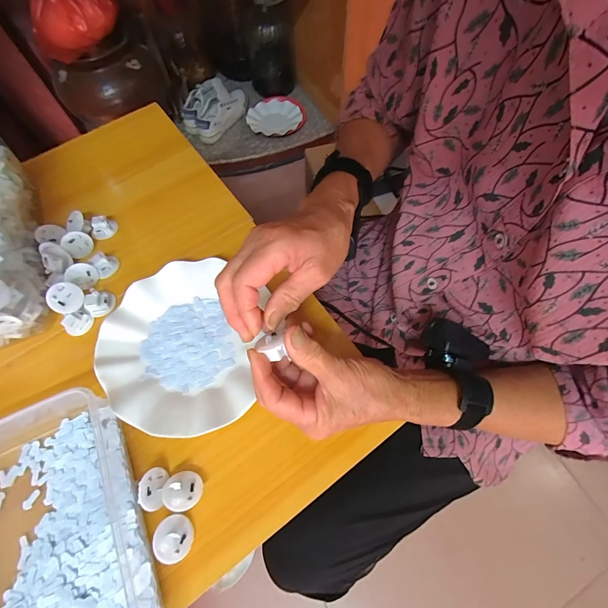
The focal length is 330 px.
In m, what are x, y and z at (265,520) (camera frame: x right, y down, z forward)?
(-0.033, 0.190, 0.288)

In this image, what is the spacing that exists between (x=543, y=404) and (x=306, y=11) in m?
1.105

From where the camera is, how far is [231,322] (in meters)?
0.265

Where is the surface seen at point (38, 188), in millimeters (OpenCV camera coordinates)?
(-369, -161, 455)

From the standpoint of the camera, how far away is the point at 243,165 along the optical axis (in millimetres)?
1101

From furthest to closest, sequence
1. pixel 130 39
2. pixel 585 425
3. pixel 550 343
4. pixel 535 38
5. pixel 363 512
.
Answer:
pixel 130 39 → pixel 363 512 → pixel 585 425 → pixel 550 343 → pixel 535 38

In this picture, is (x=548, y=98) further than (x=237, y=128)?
No

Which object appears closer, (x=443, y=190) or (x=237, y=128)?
(x=443, y=190)

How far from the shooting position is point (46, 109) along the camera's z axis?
99.8 centimetres

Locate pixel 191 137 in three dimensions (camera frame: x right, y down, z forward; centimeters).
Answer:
(-40.2, -59.6, 117.0)

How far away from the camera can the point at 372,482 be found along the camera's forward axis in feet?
1.301

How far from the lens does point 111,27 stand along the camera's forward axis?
0.841m

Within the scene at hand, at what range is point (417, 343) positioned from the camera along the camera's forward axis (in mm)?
396

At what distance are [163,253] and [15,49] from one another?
3.054ft

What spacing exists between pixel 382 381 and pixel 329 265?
0.102 metres

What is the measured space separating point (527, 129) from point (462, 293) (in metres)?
0.147

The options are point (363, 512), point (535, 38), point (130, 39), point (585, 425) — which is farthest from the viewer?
point (130, 39)

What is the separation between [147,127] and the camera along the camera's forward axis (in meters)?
0.505

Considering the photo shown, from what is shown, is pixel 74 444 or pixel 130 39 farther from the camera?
pixel 130 39

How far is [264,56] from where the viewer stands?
3.917ft

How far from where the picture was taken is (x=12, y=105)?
3.088 feet

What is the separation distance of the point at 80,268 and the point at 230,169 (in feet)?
2.722

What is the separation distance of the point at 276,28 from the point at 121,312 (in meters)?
1.072
